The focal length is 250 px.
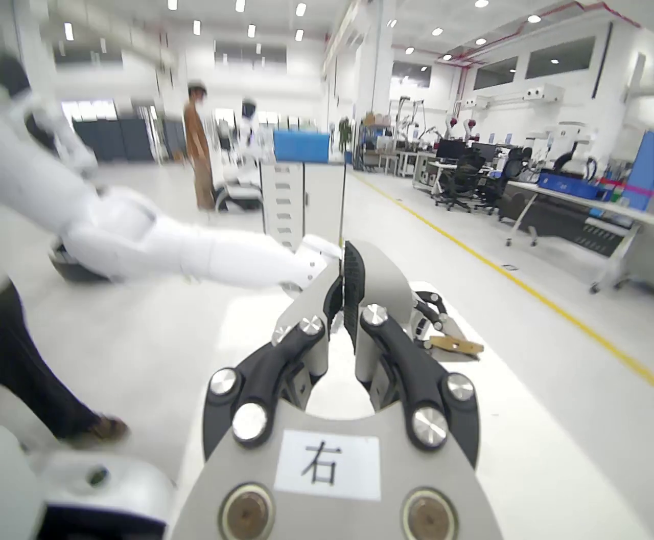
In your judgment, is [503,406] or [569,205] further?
[569,205]

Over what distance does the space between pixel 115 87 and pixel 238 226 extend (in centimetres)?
478.8

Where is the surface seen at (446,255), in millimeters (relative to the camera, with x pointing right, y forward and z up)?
(1238, 2658, 17)

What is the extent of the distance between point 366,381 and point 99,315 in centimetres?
225.1

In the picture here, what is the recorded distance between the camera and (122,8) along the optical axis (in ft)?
12.55

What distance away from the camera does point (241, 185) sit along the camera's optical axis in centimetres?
367.2

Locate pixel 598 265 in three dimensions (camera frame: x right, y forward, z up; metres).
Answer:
(2.901, 2.529, -0.095)

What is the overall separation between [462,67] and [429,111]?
4.844ft

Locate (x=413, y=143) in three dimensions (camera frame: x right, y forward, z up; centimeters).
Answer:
(189.5, 576.2, 268.5)

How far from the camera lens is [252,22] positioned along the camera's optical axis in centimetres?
526.7

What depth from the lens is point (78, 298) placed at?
5.714 feet

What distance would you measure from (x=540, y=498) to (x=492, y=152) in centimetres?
518.2

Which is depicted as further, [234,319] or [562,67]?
[562,67]

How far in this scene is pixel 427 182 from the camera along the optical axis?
5082mm

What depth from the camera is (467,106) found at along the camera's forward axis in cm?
608.1

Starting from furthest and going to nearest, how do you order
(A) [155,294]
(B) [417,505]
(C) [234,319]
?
(A) [155,294], (C) [234,319], (B) [417,505]

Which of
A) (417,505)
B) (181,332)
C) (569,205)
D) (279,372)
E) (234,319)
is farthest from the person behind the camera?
(569,205)

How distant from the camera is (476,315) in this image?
1777 millimetres

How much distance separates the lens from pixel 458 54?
6.04 metres

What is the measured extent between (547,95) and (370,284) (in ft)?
23.39

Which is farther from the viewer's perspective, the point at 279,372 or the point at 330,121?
the point at 330,121

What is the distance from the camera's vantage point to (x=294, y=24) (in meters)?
5.39

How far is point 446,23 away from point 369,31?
1864 millimetres
